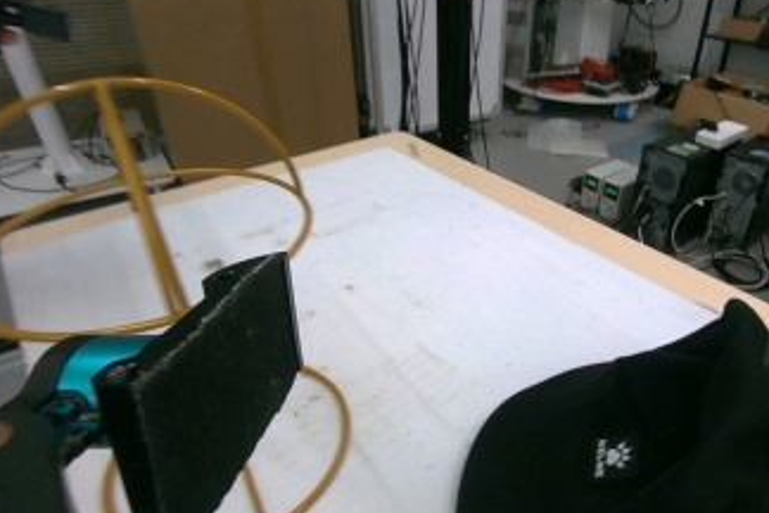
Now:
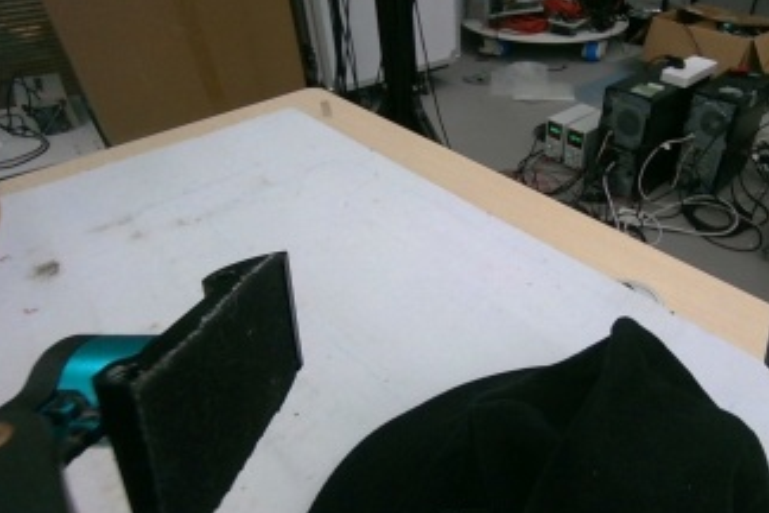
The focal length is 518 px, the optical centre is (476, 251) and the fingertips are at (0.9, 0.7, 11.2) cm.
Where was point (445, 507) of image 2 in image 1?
[597, 433]
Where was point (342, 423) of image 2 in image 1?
[480, 393]
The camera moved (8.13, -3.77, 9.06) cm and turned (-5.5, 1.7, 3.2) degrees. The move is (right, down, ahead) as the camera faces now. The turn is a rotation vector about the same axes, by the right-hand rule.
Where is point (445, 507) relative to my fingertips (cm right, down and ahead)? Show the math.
Same point in image 1: (597, 433)
Lens distortion: small
Without the rotation = (597, 433) rotated by (5.5, -1.7, -3.2) degrees = (586, 372)
Shift in x = 586 - 445 = 141 px
Pixels from centre = 586 - 476 = 110 px
Depth = (focal length × move right - pixels from centre × move ahead) / shift = (518 × 8.13 - 110 × 9.06) / 141 = (4211.34 - 996.6) / 141 = 3214.74 / 141 = 22.8 cm
Right of the camera = (x - centre x) × depth / focal length = (445 - 476) × 22.8 / 518 = -1.4 cm
Down from the camera = (y - centre y) × depth / focal length = (507 - 251) × 22.8 / 518 = 11.3 cm
From the fingertips = (right, down, depth) - fingertips = (-1.4, 11.3, 22.8) - (0.9, 0.7, 11.2) = (-2.3, 10.6, 11.6) cm
Between the fingers? no
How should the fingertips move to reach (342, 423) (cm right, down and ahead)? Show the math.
Same point in image 1: (480, 393)
Lens distortion: small
Without the rotation = (480, 393) rotated by (5.5, -1.7, -3.2) degrees = (471, 341)
Shift in x = 471 - 342 = 129 px
Pixels from centre = 471 - 476 = -5 px
Depth = (focal length × move right - pixels from centre × move ahead) / shift = (518 × 8.13 - (-5) × 9.06) / 129 = (4211.34 - (-45.3)) / 129 = 4256.64 / 129 = 33.0 cm
Right of the camera ≈ -8.6 cm
Down from the camera ≈ 11.1 cm
From the fingertips = (right, down, depth) - fingertips = (-8.6, 11.1, 33.0) - (0.9, 0.7, 11.2) = (-9.5, 10.4, 21.8) cm
Between the fingers? no
